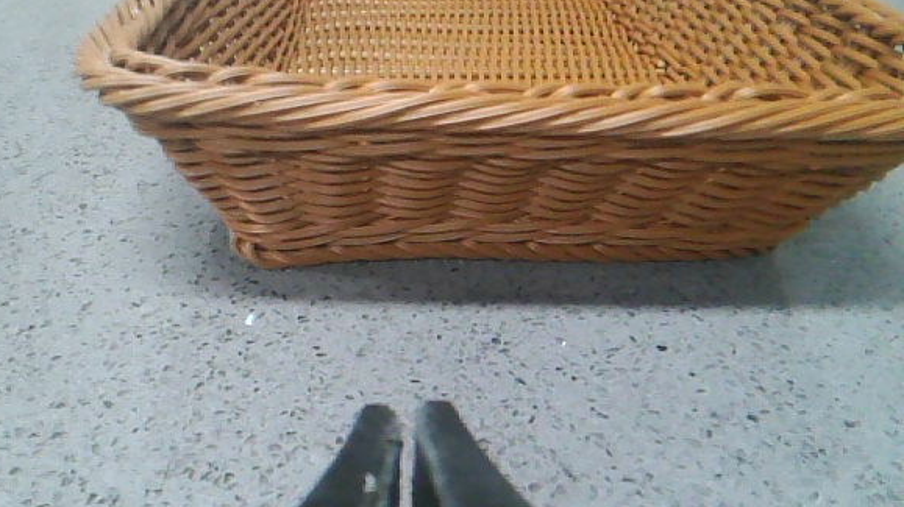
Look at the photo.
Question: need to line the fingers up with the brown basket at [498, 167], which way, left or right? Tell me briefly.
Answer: Right!

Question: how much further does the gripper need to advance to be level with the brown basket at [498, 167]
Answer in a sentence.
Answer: It's 9.5 centimetres.

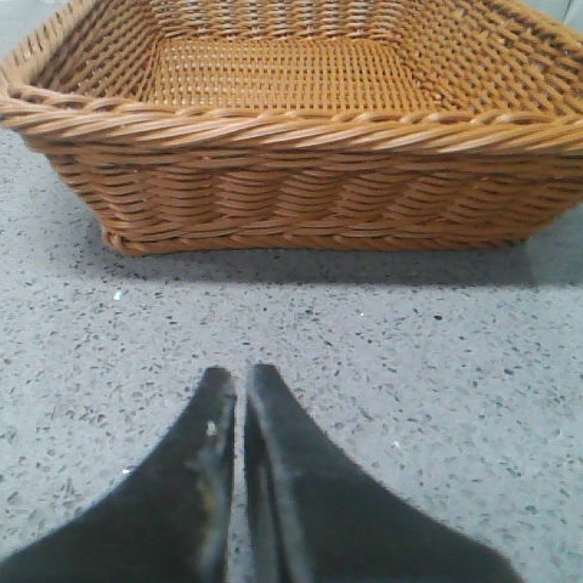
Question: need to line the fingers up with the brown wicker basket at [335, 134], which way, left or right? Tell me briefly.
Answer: Right!

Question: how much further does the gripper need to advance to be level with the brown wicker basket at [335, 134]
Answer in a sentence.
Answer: It's 8.0 centimetres.

